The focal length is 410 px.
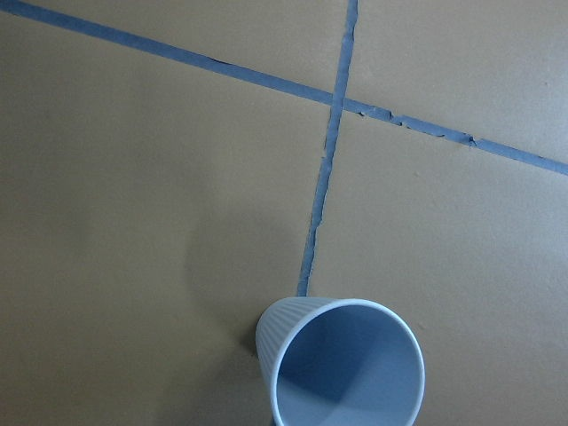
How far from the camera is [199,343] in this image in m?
0.290

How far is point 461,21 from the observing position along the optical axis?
14.26 inches

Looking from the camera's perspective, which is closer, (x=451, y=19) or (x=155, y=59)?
(x=155, y=59)

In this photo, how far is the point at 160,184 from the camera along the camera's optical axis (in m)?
0.288

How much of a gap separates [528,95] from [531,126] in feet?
0.095

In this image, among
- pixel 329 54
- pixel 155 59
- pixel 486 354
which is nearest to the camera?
pixel 155 59

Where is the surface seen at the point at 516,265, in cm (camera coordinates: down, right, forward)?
(4.5, 20.5, 36.5)

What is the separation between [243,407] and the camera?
0.296m

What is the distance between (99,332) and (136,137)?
134mm

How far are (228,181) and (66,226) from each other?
112 mm

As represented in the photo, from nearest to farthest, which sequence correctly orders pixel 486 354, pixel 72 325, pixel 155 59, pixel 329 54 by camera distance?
pixel 72 325, pixel 155 59, pixel 329 54, pixel 486 354

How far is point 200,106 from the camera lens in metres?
0.298

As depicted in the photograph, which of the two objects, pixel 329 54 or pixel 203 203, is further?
pixel 329 54

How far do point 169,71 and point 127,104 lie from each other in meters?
0.038

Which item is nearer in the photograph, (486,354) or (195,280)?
(195,280)

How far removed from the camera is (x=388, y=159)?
1.104ft

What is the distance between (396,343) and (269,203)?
0.441 ft

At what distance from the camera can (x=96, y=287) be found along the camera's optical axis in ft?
0.900

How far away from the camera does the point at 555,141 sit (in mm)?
384

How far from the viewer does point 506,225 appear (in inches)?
14.34

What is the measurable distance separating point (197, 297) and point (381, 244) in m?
0.148

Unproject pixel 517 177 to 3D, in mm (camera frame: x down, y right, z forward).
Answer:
(-34, 210, 370)

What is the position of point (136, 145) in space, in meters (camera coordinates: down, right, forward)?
(-0.048, -0.102, 0.286)
